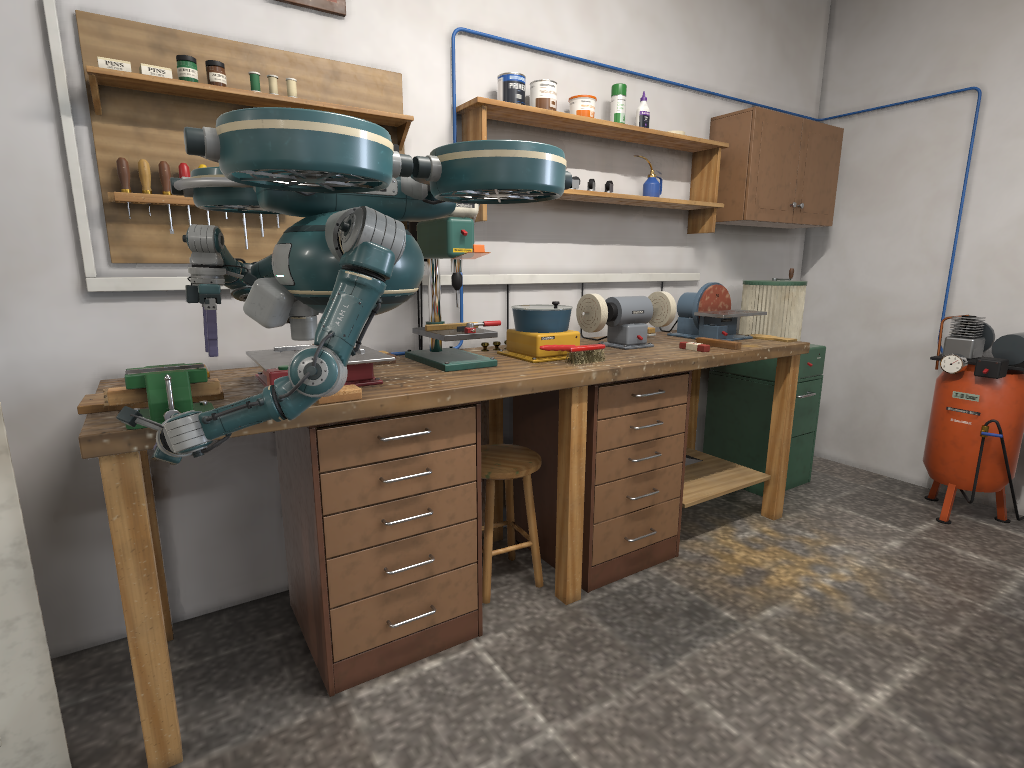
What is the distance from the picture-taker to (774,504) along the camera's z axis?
104.73 inches

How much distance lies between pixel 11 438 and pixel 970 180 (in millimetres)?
4058

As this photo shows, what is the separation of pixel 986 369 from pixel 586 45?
2.240 meters

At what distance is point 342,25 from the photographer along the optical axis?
1.846m

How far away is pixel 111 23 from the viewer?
4.992ft

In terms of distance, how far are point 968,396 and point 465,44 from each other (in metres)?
2.652

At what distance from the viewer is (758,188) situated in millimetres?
2749

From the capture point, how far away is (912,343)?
3.057 meters

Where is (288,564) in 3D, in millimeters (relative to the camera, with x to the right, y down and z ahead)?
(-777, 627, 1933)

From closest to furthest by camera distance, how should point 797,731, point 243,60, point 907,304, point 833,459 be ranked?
point 797,731
point 243,60
point 907,304
point 833,459

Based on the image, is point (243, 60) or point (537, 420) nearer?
point (243, 60)

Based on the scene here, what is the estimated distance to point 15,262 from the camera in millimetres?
1513

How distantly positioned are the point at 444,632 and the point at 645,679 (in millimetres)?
625

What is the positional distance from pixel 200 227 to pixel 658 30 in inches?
92.33

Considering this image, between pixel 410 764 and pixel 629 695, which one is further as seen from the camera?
pixel 629 695

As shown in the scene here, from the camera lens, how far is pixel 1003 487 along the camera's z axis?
8.515ft

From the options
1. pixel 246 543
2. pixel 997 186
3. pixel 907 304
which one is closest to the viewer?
pixel 246 543

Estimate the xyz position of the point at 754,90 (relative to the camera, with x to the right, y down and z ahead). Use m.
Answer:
(1.305, -1.580, 2.993)

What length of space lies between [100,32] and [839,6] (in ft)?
11.902

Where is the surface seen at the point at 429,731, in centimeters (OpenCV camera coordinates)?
(-21.7, 91.3, 146.2)

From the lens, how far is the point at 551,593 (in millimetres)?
2077

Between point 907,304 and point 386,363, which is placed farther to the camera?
point 907,304

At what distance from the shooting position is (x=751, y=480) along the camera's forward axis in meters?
2.593
